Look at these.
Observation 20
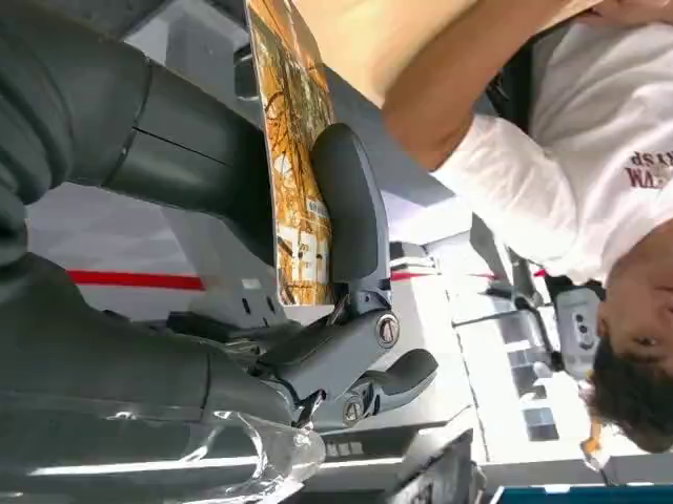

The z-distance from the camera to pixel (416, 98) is 22.7 inches.
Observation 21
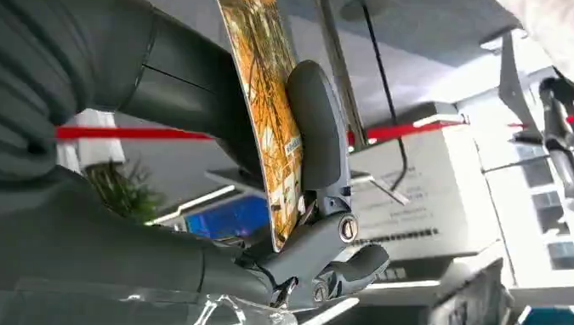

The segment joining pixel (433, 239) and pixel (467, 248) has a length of 18.6 inches.
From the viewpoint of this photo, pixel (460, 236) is 195.2 inches away.
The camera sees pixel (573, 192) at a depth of 62.5 inches.
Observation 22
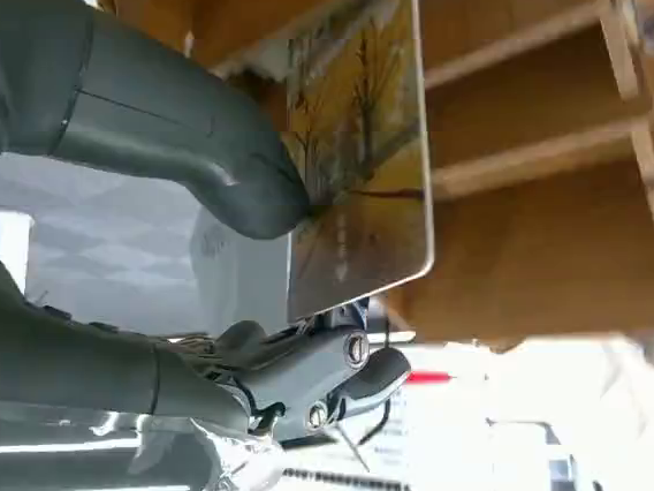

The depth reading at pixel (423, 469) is 204.6 inches.
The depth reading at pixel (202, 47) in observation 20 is 56.9 inches.
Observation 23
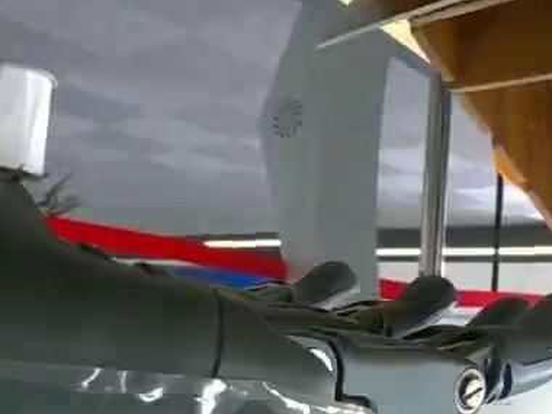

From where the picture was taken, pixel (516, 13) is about 6.7 inches away.
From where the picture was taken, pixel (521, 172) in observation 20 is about 25.0 inches away.
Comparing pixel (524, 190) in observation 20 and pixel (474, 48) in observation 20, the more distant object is pixel (524, 190) in observation 20.
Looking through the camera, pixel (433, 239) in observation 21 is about 204.3 inches away.
